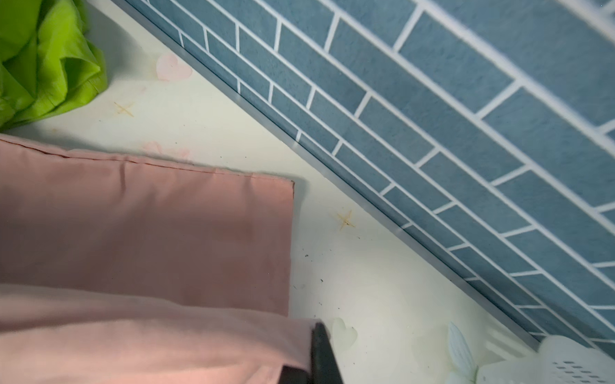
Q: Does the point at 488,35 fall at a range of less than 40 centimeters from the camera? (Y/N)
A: Y
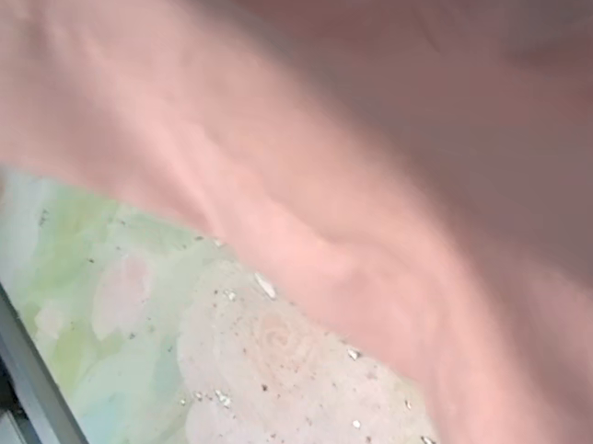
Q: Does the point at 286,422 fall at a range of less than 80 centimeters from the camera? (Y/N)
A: Y
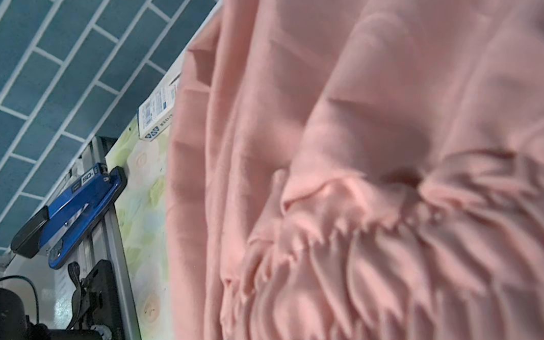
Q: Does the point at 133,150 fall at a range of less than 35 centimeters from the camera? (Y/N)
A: N
